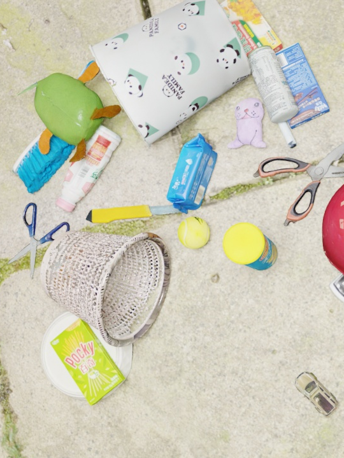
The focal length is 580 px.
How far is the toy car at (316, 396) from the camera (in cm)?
110.2
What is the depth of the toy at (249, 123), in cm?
119.4
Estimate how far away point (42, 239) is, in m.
1.29
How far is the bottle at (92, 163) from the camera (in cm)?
125.7
